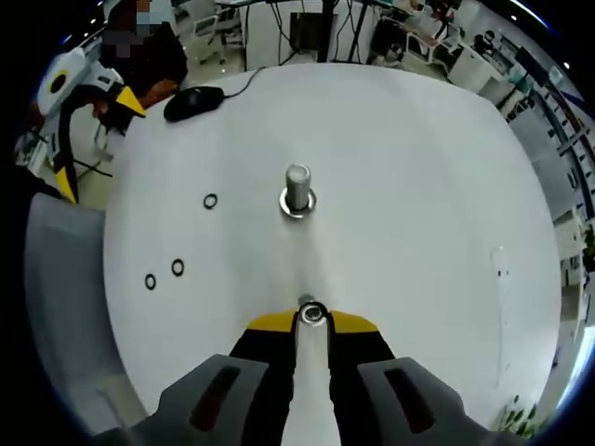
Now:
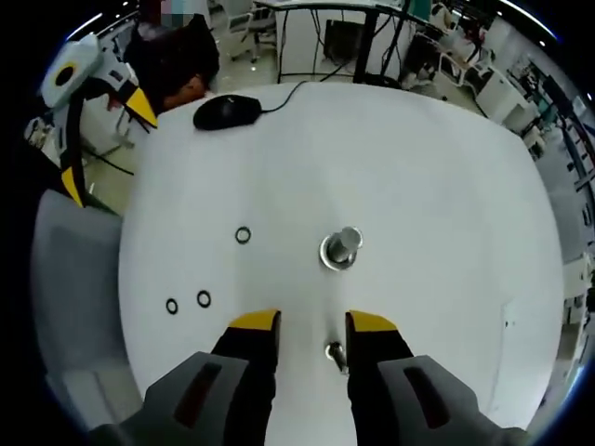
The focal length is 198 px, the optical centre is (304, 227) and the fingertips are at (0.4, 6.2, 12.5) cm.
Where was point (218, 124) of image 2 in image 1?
[186, 114]
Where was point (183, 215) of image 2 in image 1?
[158, 194]
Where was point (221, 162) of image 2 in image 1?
[190, 144]
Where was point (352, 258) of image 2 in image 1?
[313, 203]
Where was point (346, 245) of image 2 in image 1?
[294, 180]
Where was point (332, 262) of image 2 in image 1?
[293, 210]
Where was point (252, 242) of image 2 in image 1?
[219, 206]
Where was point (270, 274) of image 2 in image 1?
[236, 233]
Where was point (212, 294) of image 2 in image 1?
[185, 261]
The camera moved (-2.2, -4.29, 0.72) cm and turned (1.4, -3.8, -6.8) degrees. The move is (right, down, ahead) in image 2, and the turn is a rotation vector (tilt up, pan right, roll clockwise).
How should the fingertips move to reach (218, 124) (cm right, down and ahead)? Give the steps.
Same point in image 1: (186, 114)
Lens distortion: too large to triangulate
Estimated depth ≈ 23.6 cm
Right of the camera ≈ -12.2 cm
Down from the camera ≈ -14.6 cm
Offset = (right, down, depth) - fingertips = (-12.2, -14.6, 23.6) - (0.4, 6.2, 12.5) = (-12.6, -20.8, 11.1) cm
If I closed now, would that point be between the fingertips? no
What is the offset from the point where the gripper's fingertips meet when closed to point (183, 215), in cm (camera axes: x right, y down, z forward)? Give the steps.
Same point in image 1: (158, 194)
Lens distortion: too large to triangulate
Estimated depth ≈ 20.7 cm
Right of the camera ≈ -14.6 cm
Down from the camera ≈ -1.5 cm
Offset = (right, down, depth) - fingertips = (-14.6, -1.5, 20.7) - (0.4, 6.2, 12.5) = (-15.0, -7.7, 8.2) cm
If I closed now, would that point be between the fingertips? no
